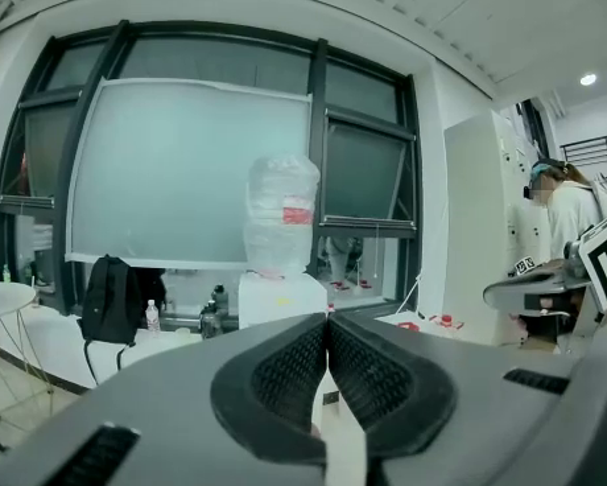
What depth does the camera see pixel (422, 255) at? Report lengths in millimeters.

Roughly 1443 mm

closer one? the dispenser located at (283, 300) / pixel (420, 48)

The dispenser located at (283, 300)

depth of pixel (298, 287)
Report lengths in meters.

Roughly 0.70 m

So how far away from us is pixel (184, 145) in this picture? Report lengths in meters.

Roughly 1.07 m

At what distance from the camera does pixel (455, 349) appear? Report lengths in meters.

Roughly 0.06 m

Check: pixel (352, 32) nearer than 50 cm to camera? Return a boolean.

False

